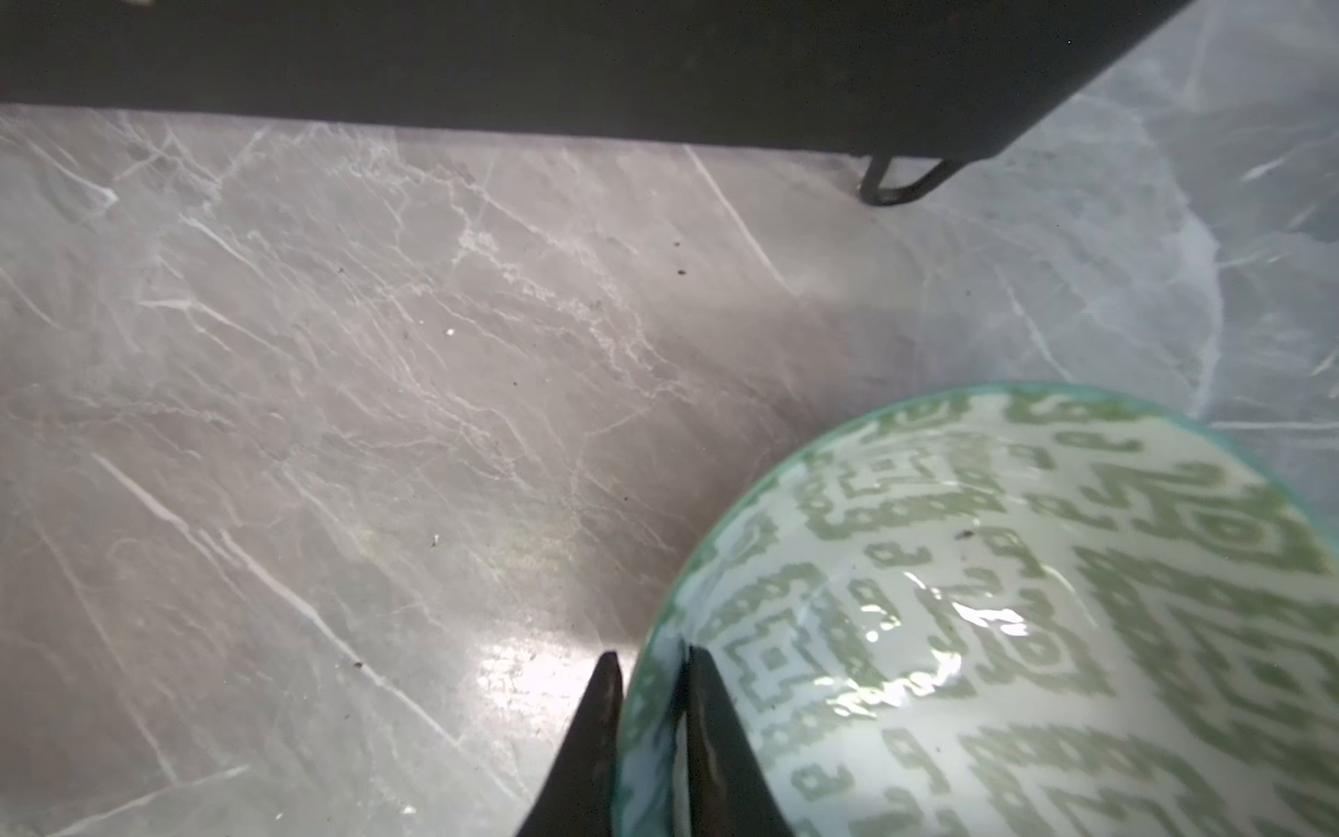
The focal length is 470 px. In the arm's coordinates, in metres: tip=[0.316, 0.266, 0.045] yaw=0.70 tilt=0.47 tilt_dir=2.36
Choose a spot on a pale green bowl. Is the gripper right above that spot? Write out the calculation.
Pale green bowl: at (1014, 615)
Where the gripper would land: (648, 674)
Offset right in the image: about 0.083 m
Offset up in the image: about 0.005 m
Image right, in the arm's axes = (cos(yaw), sin(yaw)) = (cos(0.70), sin(0.70)) = (0.765, 0.644)
Image up, in the arm's axes = (-sin(yaw), cos(yaw)) = (-0.644, 0.765)
Move = offset right * image right + offset up * image up = 0.083 * (0.765, 0.644) + 0.005 * (-0.644, 0.765) = (0.060, 0.057) m
New position = tip + move = (0.316, 0.266) + (0.060, 0.057) = (0.376, 0.323) m
Length of the move = sqrt(0.060^2 + 0.057^2) = 0.083 m
Lined up (within 0.02 m)? 0.083 >= 0.02, so no
